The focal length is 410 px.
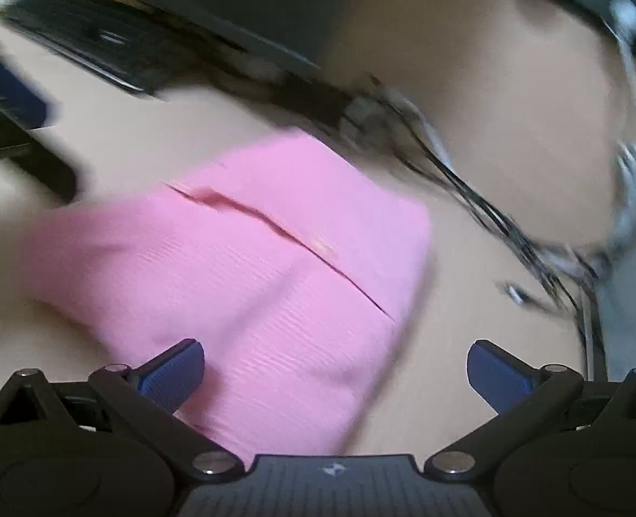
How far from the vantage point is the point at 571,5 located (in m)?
0.347

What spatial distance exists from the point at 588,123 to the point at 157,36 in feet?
1.747

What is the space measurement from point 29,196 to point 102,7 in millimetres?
414

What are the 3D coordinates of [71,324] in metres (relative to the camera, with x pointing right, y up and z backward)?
(-0.125, -0.034, -0.179)

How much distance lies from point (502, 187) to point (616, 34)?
24.5cm

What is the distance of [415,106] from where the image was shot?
0.494 metres

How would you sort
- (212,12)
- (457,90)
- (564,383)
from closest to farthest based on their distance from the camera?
(564,383)
(212,12)
(457,90)

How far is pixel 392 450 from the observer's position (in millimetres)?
195

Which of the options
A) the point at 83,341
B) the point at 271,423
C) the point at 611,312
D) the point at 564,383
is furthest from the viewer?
the point at 611,312

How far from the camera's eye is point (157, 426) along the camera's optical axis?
0.217ft

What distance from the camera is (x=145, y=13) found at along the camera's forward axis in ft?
1.499

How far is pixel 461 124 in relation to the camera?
18.63 inches

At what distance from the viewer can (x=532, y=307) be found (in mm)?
362

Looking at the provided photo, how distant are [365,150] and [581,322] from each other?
320 millimetres

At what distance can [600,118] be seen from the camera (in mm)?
379

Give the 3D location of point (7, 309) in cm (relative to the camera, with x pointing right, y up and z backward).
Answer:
(-16.2, -2.7, -16.7)

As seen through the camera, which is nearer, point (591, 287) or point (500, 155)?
point (591, 287)

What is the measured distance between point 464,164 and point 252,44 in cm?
29.6

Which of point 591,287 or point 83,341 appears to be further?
point 591,287

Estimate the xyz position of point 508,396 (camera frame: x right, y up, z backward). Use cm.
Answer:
(5.1, -3.8, -9.8)

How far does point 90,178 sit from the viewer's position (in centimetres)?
26.8

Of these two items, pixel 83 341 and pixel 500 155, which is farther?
pixel 500 155

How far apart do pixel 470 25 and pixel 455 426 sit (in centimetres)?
44.8
